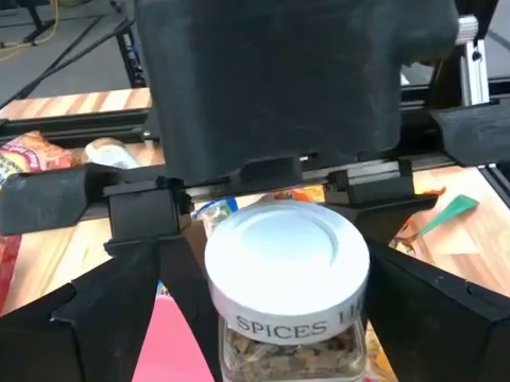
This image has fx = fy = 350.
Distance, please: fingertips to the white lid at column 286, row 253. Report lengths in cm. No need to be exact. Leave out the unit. 2
